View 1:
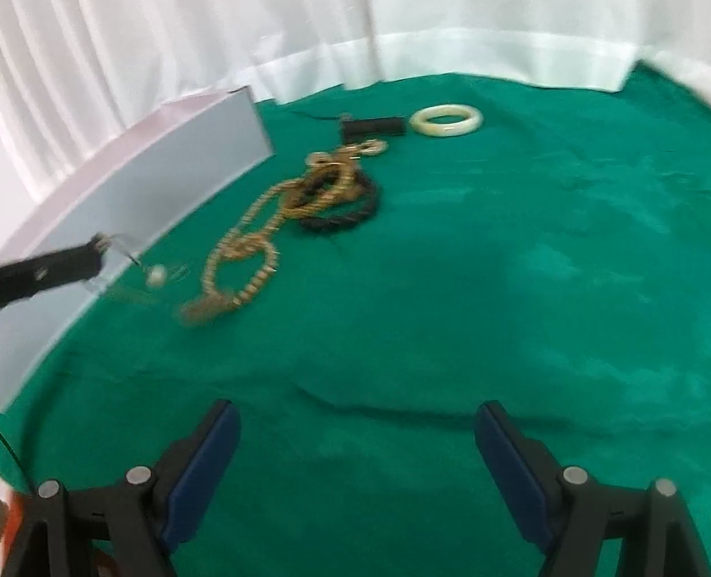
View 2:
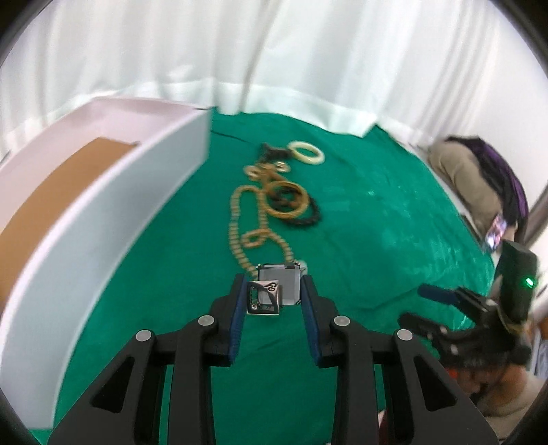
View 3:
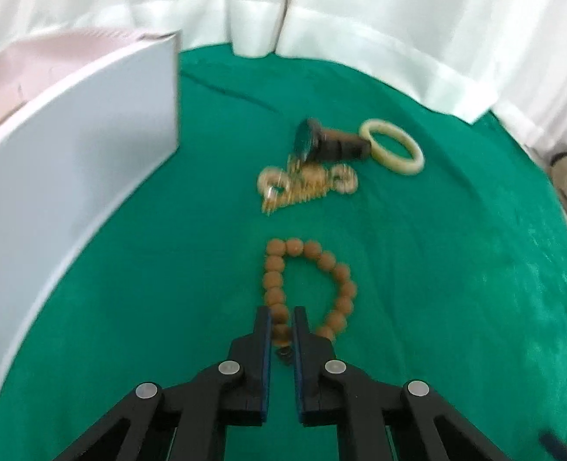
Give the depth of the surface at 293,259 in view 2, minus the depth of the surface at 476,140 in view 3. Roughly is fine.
-11 cm.
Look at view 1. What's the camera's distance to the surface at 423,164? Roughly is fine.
28 cm.
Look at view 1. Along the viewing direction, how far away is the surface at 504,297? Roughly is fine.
17 cm.
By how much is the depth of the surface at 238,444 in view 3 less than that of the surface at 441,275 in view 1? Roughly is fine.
9 cm.
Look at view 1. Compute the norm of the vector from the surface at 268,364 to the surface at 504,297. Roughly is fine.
13 cm.
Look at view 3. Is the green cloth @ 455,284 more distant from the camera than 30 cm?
No.
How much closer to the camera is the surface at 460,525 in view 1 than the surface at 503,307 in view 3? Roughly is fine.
7 cm.
